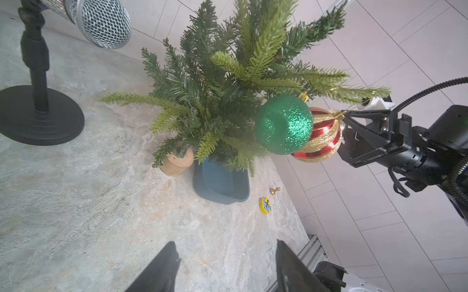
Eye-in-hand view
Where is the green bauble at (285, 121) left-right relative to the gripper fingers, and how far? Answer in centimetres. 5.1 cm right
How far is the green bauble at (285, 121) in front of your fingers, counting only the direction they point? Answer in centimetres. 8.0 cm
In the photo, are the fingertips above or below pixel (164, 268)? Above
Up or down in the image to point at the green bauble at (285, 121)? Up
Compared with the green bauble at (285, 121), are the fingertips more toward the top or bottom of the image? Bottom
